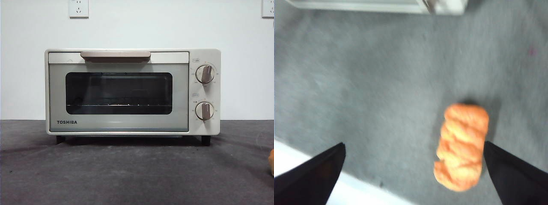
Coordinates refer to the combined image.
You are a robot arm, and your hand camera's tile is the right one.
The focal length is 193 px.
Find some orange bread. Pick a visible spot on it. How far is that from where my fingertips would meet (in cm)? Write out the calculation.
Where the fingertips would meet: at (416, 148), depth ≈ 12.3 cm
Orange bread: at (462, 146), depth ≈ 23.2 cm
Ahead = object depth - fingertip depth = 23.2 - 12.3 = 10.9 cm
Right of the fingertips ≈ 5.6 cm
Down from the fingertips ≈ 2.4 cm
Distance = √(ahead² + right² + down²) = √(10.9² + 5.6² + 2.4²) = 12.5 cm
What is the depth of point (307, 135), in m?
0.38
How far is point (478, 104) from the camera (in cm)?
27.4
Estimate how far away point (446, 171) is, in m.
0.24
